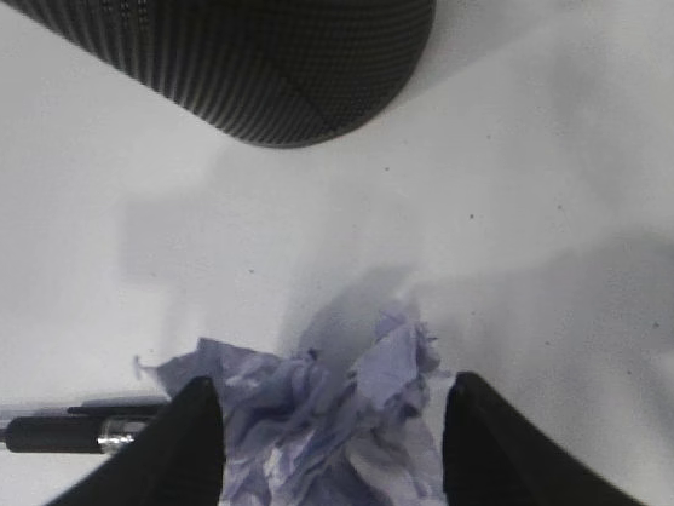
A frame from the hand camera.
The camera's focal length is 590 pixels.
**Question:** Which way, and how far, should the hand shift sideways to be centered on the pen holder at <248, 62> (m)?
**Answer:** The left/right gap between the gripper fingers and the pen holder at <248, 62> measures 0.013 meters to the left.

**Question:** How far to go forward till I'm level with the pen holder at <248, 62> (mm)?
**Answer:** The along-axis distance from the fingertips to the pen holder at <248, 62> works out to 10 millimeters.

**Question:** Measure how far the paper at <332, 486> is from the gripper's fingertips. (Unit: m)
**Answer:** The separation between the fingertips and the paper at <332, 486> measures 0.030 meters.

